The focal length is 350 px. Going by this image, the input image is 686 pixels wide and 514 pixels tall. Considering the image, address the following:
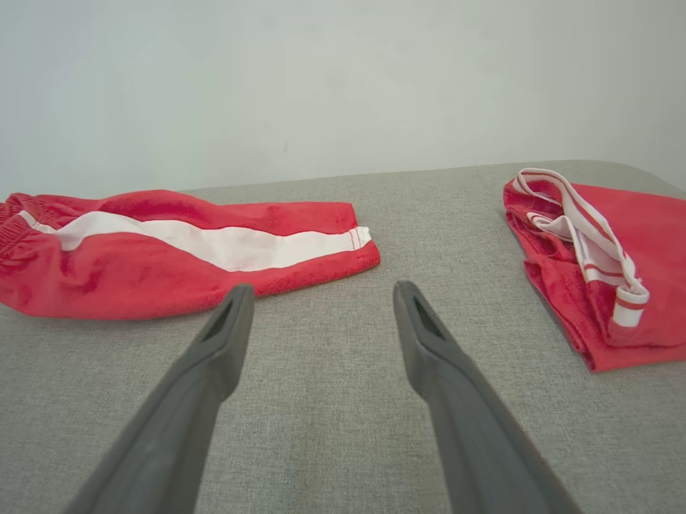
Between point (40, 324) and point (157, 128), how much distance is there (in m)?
0.466

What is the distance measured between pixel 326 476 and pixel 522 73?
1.963 ft

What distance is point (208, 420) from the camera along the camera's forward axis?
73mm

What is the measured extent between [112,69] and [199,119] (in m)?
0.153

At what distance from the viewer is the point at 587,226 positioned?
23.5 cm

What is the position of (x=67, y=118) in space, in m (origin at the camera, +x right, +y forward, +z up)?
(-0.488, 0.619, 0.247)

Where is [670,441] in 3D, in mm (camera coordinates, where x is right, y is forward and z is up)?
(155, 156, -87)

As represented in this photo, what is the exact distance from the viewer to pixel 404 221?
32.4cm

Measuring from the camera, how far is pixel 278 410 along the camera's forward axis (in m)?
0.185

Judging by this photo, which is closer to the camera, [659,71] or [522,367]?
[522,367]

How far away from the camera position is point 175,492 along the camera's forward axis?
5.8 cm

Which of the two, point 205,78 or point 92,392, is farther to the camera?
point 205,78

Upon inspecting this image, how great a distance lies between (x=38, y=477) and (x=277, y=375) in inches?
5.41

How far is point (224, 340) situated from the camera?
8.5 centimetres

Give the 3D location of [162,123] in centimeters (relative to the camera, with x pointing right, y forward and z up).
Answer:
(-31.1, 61.3, 23.1)

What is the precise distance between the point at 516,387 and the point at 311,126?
524 millimetres

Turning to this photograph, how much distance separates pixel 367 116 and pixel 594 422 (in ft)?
1.724

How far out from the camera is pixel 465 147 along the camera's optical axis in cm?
59.6

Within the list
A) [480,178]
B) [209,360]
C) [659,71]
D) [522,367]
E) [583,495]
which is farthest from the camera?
[659,71]

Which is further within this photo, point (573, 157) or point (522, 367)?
point (573, 157)

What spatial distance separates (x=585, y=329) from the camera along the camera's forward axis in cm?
19.6

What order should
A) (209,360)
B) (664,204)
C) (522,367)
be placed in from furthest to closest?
(664,204) > (522,367) > (209,360)

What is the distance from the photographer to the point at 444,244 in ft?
0.941
